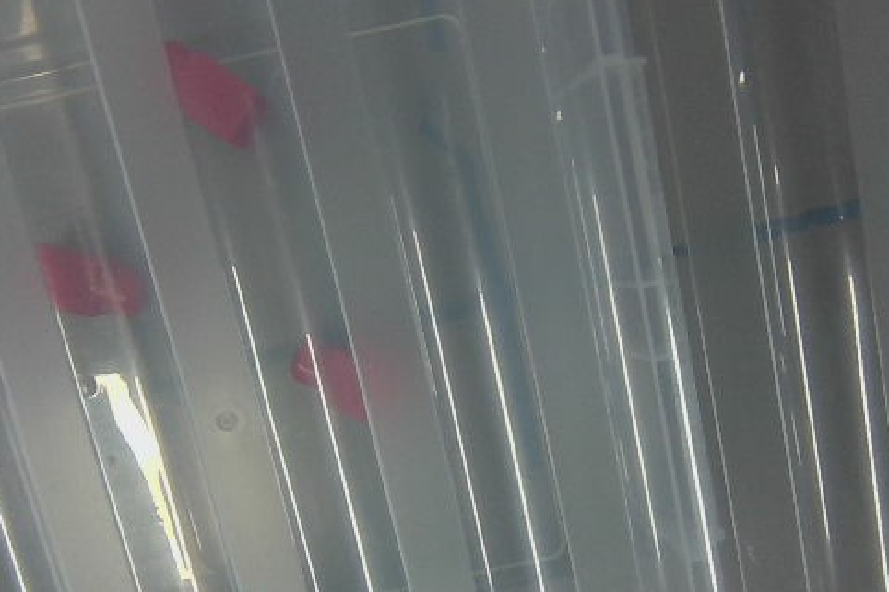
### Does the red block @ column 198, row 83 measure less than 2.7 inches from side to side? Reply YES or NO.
YES.

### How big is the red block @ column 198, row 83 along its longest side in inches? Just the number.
2.0

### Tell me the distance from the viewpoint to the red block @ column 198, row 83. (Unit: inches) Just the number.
17.6

